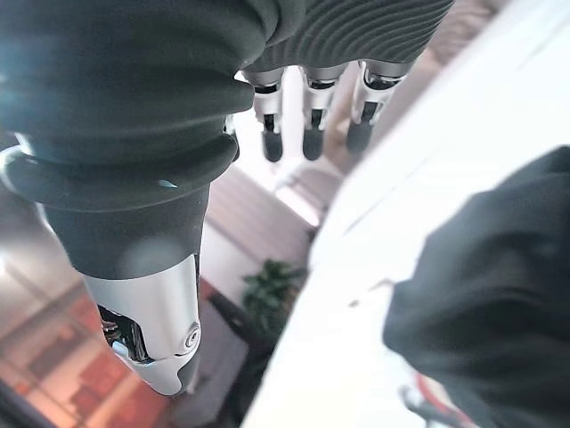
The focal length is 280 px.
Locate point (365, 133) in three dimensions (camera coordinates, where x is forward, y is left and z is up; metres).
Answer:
(0.164, -0.055, 0.055)

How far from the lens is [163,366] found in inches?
3.83

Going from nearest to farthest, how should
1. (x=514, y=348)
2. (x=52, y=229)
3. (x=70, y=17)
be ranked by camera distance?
1. (x=70, y=17)
2. (x=52, y=229)
3. (x=514, y=348)

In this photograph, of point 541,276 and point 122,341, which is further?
point 541,276

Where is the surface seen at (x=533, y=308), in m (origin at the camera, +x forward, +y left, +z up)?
(0.143, -0.133, -0.041)

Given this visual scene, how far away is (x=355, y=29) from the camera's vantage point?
0.076m

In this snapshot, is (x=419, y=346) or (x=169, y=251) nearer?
(x=169, y=251)

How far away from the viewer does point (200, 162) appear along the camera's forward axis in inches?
2.51

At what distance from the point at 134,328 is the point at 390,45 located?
115 millimetres

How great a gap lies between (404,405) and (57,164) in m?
0.307

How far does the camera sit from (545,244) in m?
0.153

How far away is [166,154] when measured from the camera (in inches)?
2.37

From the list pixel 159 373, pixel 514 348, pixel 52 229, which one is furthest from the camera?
pixel 514 348

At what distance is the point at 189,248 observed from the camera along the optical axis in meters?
0.079

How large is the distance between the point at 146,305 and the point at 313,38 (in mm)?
89

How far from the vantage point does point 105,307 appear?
82 millimetres

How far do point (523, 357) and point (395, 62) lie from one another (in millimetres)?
149

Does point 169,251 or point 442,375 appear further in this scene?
point 442,375

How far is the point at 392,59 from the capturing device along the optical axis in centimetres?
9.0

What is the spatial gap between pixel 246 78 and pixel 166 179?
9.7cm

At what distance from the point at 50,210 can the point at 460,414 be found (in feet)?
0.745

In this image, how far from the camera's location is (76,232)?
65 millimetres

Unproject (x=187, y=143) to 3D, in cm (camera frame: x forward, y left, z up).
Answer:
(6.2, 1.8, 1.8)
